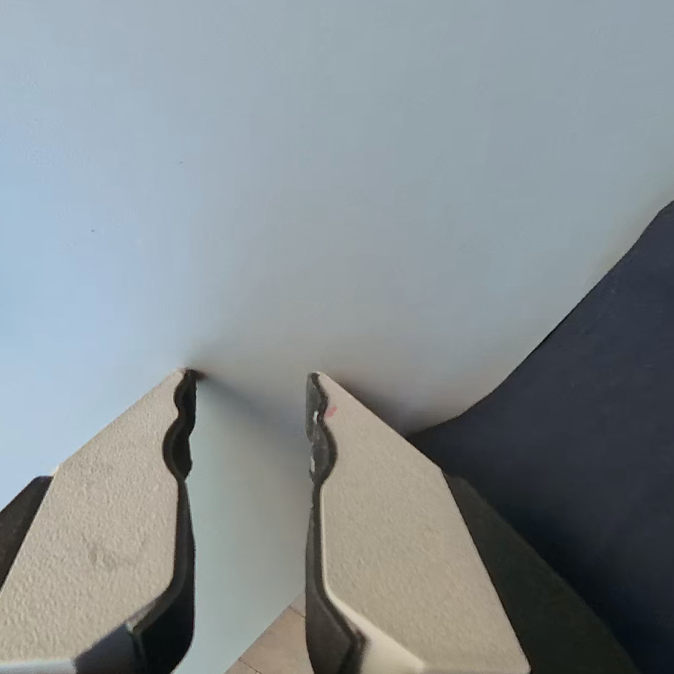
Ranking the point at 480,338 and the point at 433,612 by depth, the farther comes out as the point at 480,338.
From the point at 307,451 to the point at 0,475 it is 97 mm.
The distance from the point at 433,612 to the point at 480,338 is 116 mm.
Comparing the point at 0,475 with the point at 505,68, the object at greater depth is the point at 505,68.
